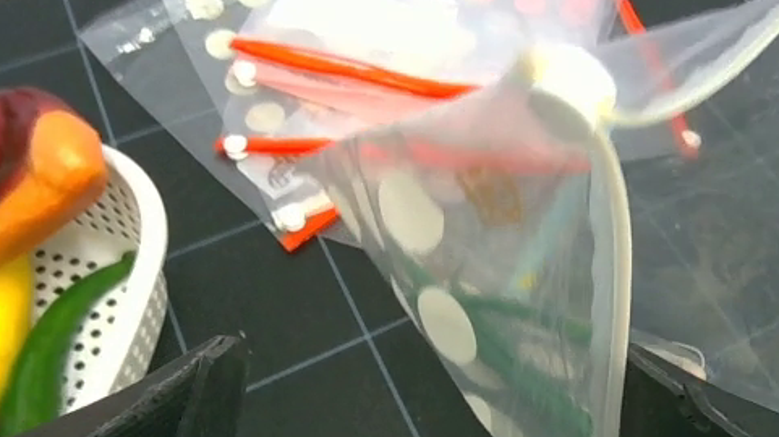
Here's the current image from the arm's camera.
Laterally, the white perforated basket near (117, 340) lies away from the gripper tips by 146 millimetres left.
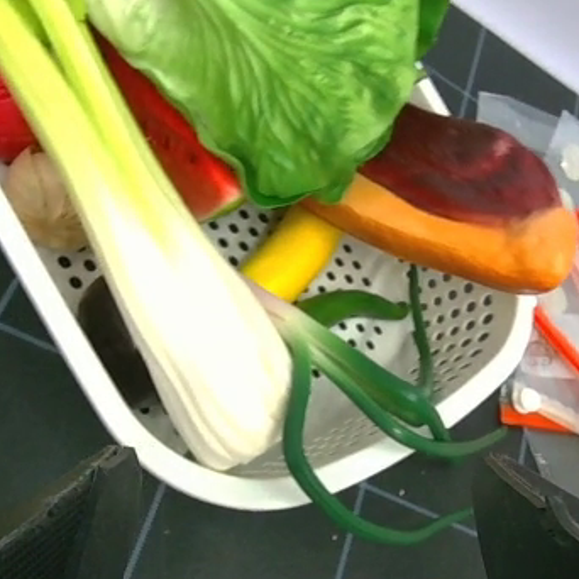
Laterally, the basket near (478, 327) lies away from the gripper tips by 90 millimetres right.
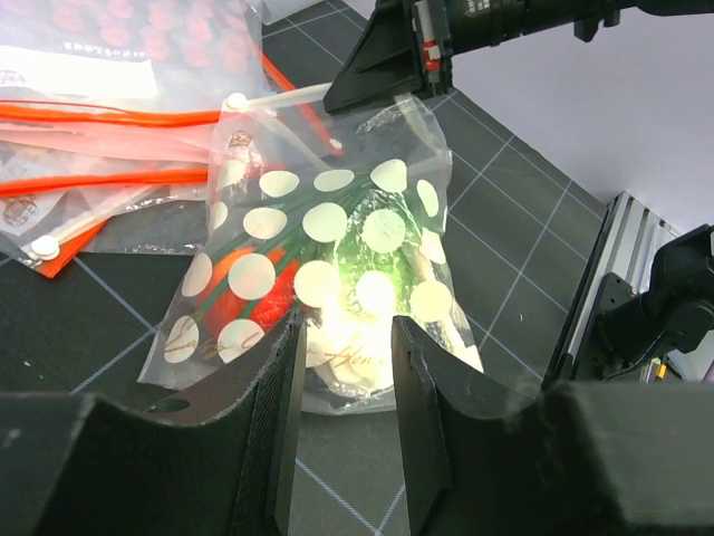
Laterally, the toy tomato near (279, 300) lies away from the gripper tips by 44 millimetres left.
